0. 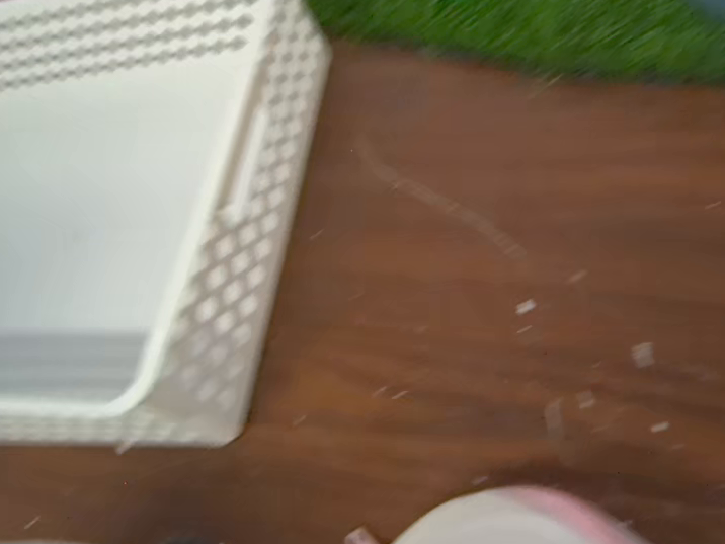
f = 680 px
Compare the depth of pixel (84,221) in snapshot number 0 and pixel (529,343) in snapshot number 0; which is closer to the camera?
Pixel (529,343) in snapshot number 0.
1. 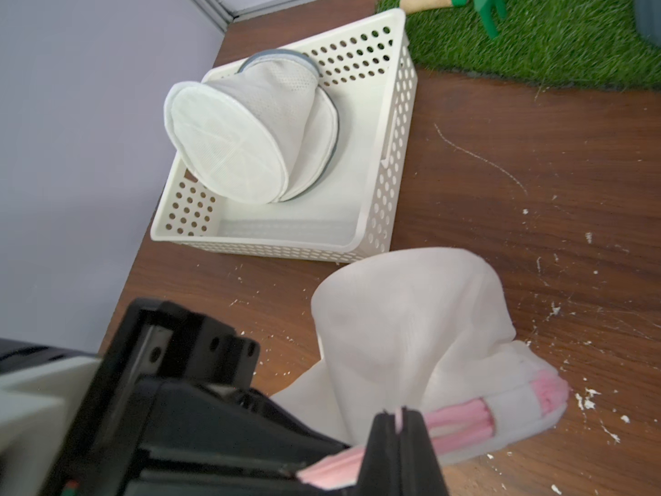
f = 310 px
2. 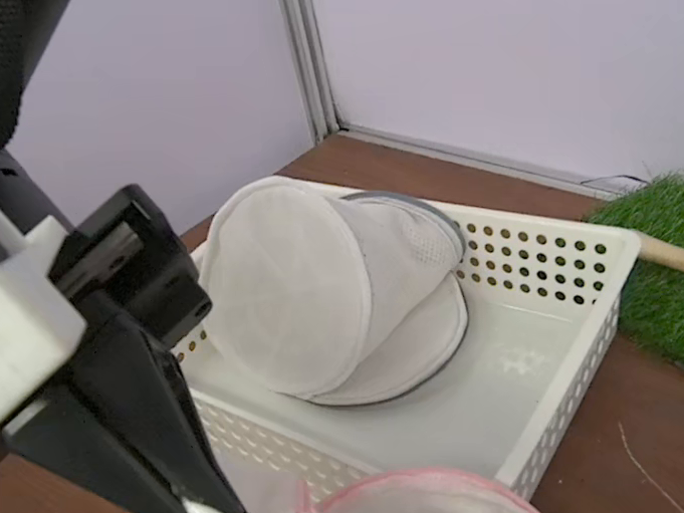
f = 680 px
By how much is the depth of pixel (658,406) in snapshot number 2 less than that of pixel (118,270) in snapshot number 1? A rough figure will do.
23cm.
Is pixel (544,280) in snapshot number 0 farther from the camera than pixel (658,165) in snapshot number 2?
No.
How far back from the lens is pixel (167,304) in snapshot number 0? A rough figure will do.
30cm.
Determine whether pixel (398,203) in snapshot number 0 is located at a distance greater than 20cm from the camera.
Yes.
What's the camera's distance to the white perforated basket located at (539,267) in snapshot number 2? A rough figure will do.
53cm.
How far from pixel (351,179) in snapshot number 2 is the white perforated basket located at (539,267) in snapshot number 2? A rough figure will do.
35cm.
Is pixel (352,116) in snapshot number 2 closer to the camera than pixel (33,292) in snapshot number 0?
No.
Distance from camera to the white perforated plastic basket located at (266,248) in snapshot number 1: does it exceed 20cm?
Yes.
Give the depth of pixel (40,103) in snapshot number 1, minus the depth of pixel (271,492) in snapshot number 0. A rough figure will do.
24cm.
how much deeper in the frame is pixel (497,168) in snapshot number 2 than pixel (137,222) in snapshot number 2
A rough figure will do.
59cm.
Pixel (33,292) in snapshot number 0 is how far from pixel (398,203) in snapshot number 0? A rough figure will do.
25cm.
